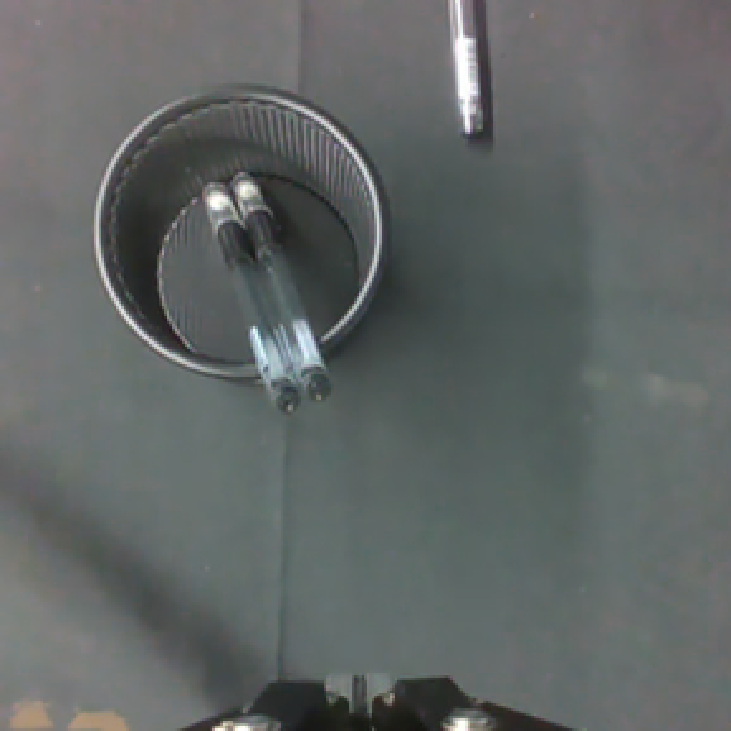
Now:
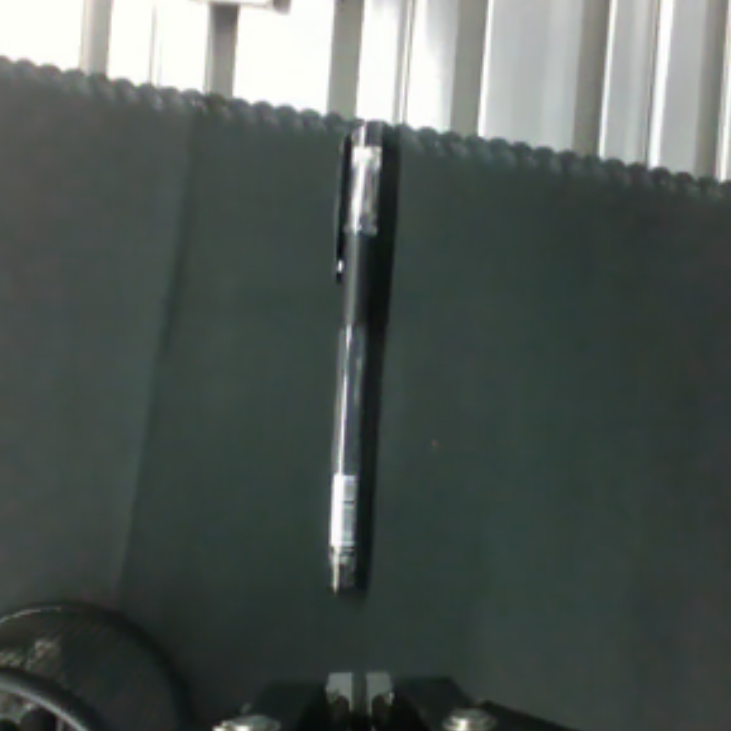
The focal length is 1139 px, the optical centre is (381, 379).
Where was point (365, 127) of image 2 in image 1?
out of view
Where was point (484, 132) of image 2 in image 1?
out of view
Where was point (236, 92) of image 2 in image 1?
out of view
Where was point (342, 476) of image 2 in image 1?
[463, 39]
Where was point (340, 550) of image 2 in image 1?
[469, 98]
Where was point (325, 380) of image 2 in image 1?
out of view
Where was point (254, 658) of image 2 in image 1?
[409, 200]
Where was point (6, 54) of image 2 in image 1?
out of view
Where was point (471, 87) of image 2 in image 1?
out of view
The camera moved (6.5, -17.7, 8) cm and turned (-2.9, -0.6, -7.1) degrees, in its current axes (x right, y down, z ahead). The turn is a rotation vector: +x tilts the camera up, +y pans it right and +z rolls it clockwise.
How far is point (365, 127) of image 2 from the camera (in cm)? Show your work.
Match in image 1: out of view, so can't triangulate
Estimated depth ≈ 36.1 cm
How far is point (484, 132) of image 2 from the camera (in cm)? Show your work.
Match in image 1: out of view, so can't triangulate
Estimated depth ≈ 36.9 cm
